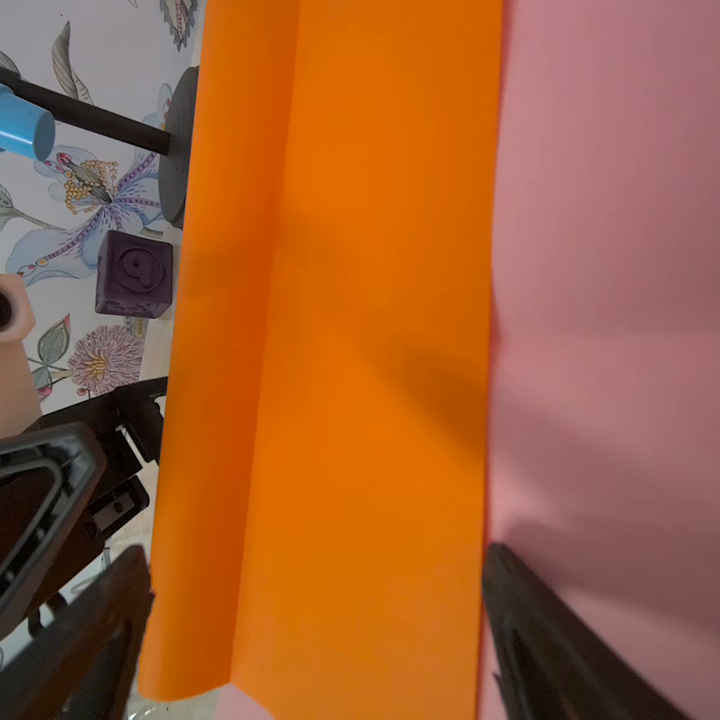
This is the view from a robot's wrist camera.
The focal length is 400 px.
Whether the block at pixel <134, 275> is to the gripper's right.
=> Nope
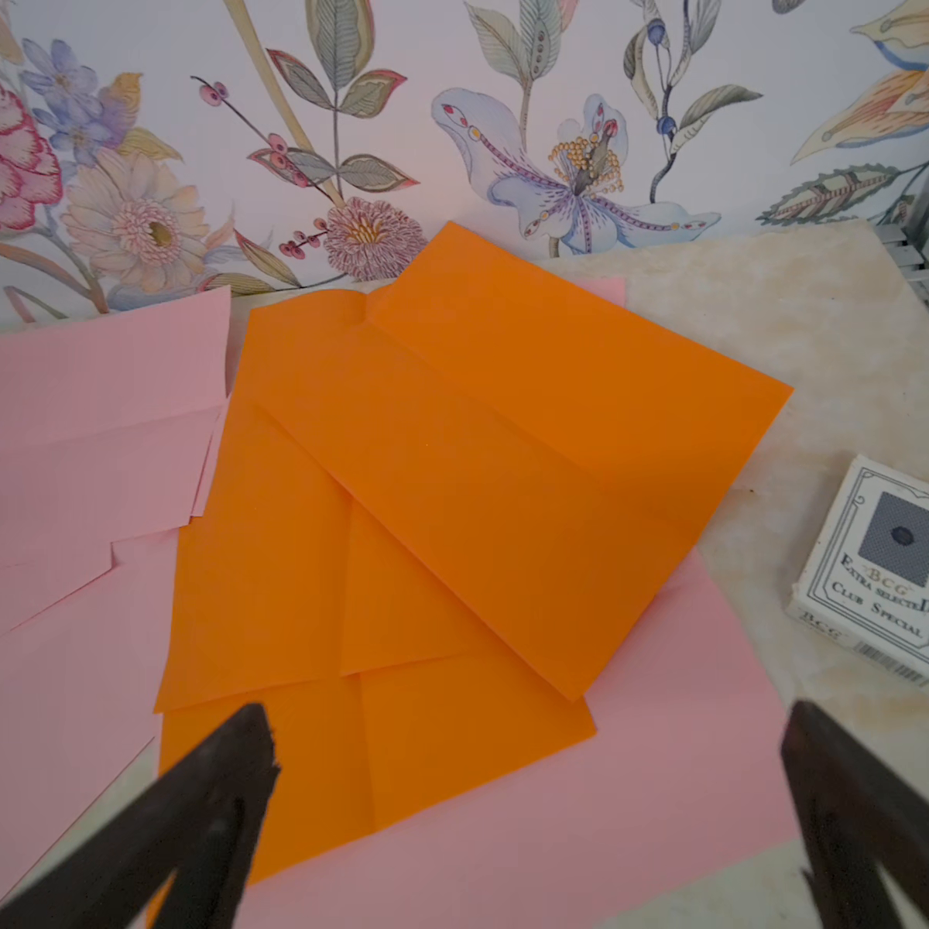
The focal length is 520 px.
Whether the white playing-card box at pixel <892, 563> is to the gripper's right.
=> Yep
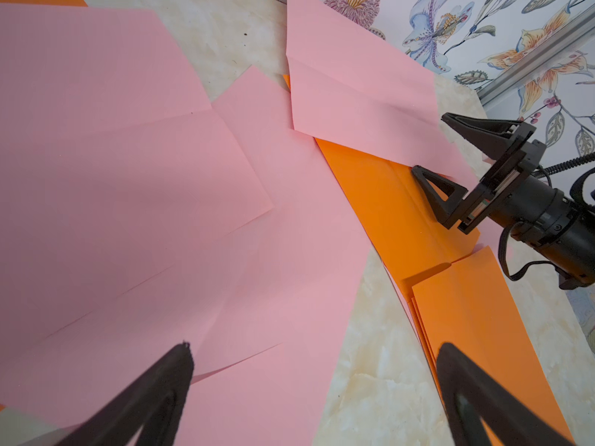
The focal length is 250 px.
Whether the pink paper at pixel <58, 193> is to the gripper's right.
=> Nope
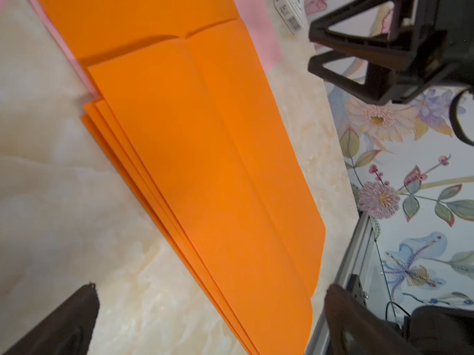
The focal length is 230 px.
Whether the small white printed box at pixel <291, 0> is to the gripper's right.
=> Yep
